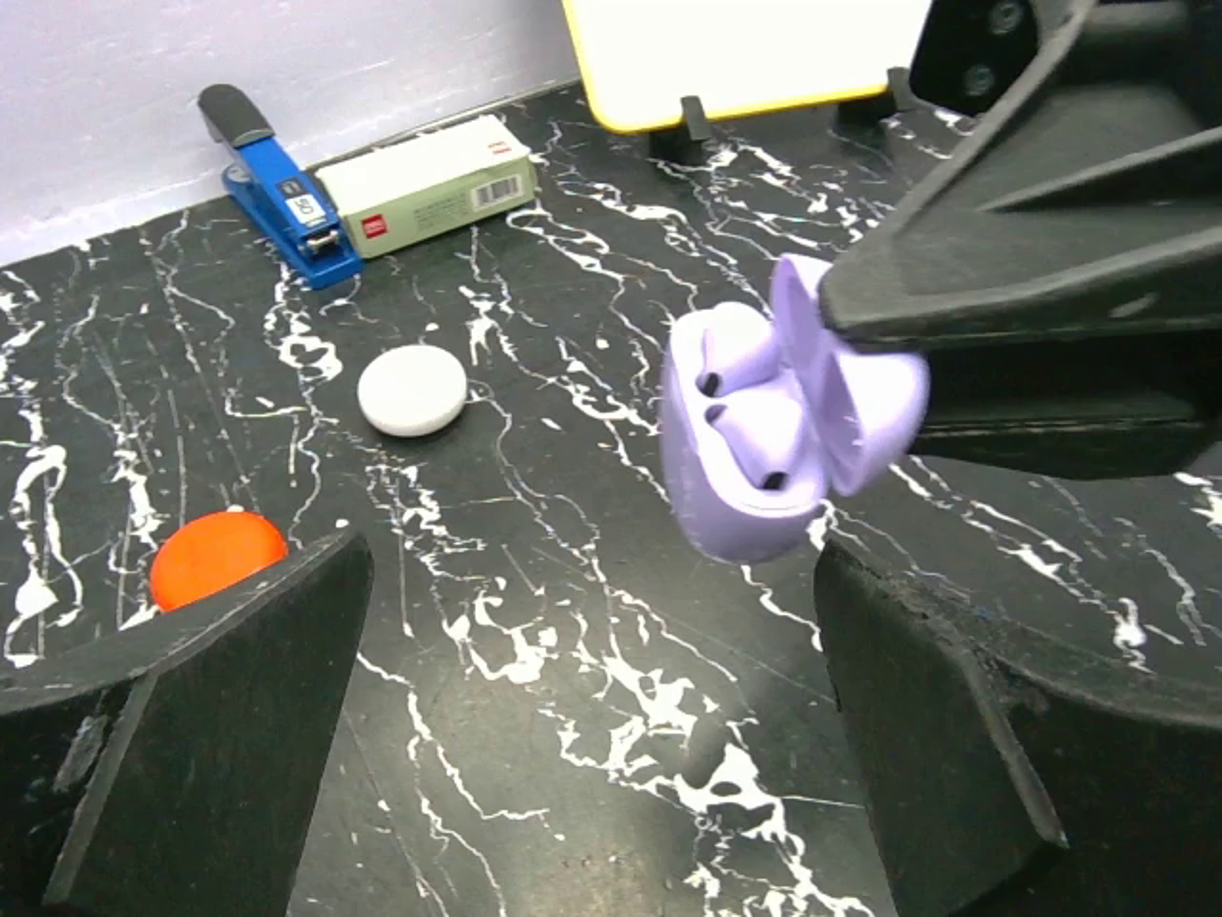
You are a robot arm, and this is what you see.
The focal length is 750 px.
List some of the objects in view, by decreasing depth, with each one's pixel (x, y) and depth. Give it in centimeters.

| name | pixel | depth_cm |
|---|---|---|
| green cardboard box | [394, 197] | 41.1 |
| blue stapler | [264, 180] | 40.8 |
| white round disc | [421, 388] | 34.0 |
| orange round disc | [216, 551] | 28.1 |

